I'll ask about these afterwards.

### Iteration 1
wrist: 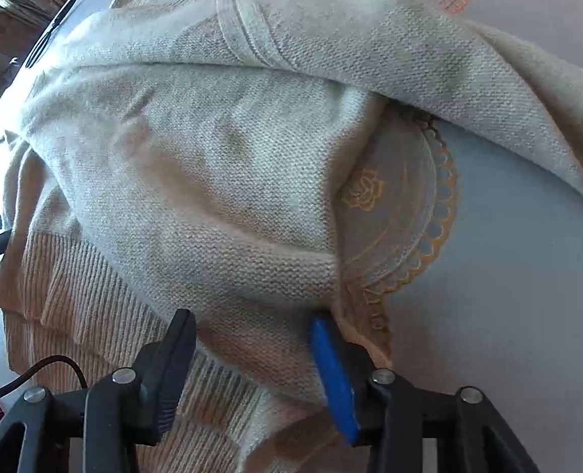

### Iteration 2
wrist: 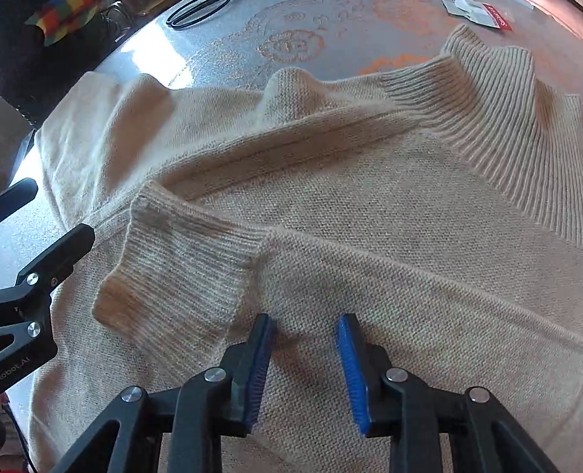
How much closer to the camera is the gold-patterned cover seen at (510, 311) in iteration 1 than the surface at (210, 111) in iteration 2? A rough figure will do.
7 centimeters

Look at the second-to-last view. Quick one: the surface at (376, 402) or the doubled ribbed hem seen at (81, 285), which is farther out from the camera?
the doubled ribbed hem seen at (81, 285)

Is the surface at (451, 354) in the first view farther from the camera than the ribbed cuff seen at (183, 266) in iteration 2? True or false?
false

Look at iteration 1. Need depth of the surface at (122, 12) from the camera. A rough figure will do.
20 centimeters

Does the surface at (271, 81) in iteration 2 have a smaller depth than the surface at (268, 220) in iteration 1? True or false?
false

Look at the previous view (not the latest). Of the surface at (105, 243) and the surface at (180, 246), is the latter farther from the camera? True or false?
false

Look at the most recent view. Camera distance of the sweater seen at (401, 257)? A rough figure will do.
13 centimeters

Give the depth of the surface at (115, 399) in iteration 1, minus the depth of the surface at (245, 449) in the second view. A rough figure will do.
-5 centimeters

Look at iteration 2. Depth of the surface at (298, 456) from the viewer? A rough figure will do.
10 centimeters

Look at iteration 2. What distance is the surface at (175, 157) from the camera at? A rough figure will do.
15 centimeters

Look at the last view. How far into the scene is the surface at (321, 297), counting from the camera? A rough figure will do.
12 centimeters

